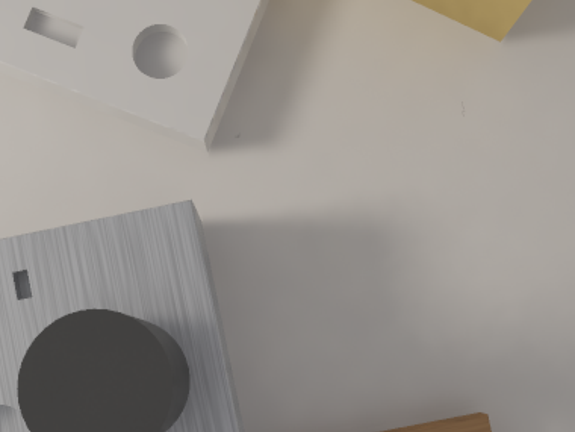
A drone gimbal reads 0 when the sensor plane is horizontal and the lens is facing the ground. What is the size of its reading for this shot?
9°
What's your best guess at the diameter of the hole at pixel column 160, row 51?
1.7 cm
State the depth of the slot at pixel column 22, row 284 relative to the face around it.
0.6 cm
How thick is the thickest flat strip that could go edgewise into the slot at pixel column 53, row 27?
0.7 cm
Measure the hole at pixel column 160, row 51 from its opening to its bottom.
0.7 cm
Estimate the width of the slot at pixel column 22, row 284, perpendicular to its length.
0.4 cm
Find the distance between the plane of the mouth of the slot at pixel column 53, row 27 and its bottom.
0.4 cm
